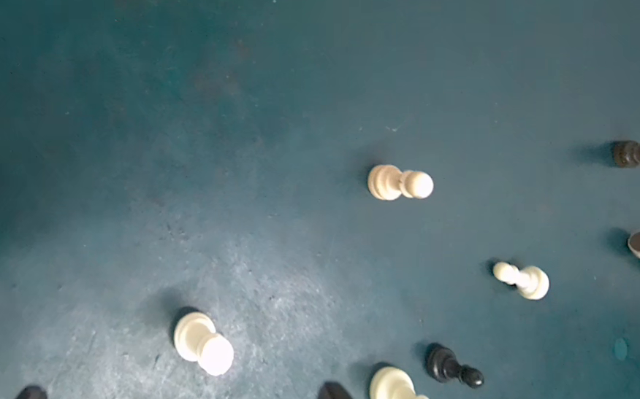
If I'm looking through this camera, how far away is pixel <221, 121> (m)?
About 0.203 metres.

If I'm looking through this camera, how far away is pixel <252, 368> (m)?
About 0.215 metres.

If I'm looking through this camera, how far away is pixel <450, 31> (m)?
About 0.276 metres.

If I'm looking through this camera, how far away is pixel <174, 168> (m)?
About 0.192 metres.

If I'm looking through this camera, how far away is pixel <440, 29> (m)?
About 0.273 metres.

